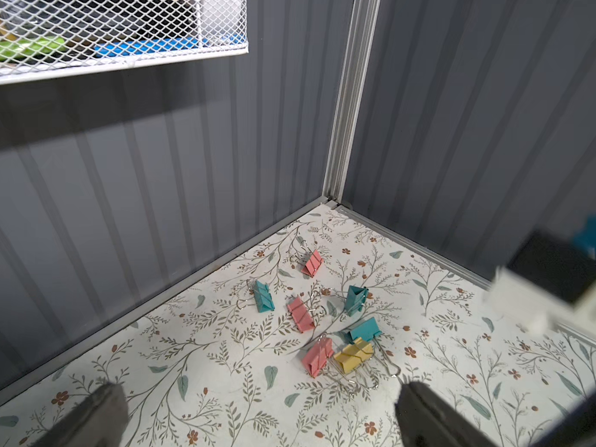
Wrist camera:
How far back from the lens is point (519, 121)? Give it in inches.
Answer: 20.6 inches.
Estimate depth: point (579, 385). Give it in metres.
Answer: Depth: 0.437 metres.
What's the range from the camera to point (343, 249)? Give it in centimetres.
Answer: Somewhere near 60.3 centimetres.
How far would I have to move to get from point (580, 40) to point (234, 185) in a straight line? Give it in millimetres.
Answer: Best guess: 526 millimetres.
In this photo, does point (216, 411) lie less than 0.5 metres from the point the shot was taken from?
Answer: Yes.
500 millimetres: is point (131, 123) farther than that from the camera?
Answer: No.
